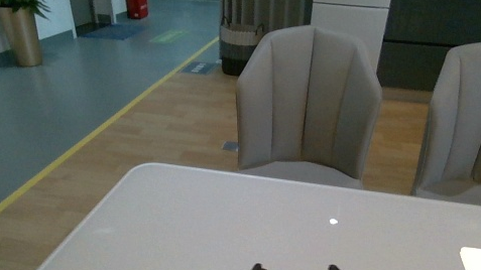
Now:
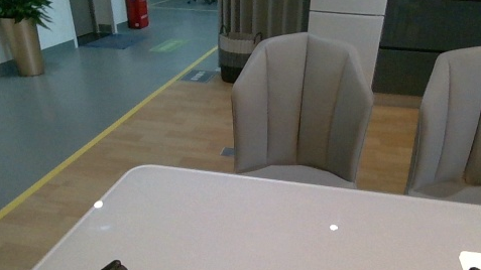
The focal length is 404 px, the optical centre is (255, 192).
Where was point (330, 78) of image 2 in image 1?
[337, 72]
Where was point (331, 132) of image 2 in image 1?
[337, 128]
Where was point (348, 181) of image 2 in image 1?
[354, 179]
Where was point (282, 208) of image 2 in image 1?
[292, 209]
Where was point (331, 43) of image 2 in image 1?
[338, 37]
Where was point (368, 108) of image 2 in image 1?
[376, 104]
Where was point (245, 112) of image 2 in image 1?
[249, 107]
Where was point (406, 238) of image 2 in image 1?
[422, 242]
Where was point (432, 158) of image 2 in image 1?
[440, 156]
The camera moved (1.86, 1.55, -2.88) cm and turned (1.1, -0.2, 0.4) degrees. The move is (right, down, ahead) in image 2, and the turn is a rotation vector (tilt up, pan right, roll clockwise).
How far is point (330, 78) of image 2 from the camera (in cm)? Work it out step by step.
Match in image 1: (337, 72)
Lens distortion: small
Without the rotation = (337, 72) rotated by (-1.1, 0.2, -0.4) degrees = (337, 80)
Shift in x = 337 - 330 = 7 px, too small to triangulate
Depth by eye ≈ 132.5 cm
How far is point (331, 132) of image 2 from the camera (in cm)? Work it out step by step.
Match in image 1: (337, 128)
Lens distortion: small
Without the rotation = (337, 128) rotated by (-1.1, 0.2, -0.4) degrees = (338, 135)
Shift in x = 338 - 331 = 7 px, too small to triangulate
Depth by eye ≈ 140.8 cm
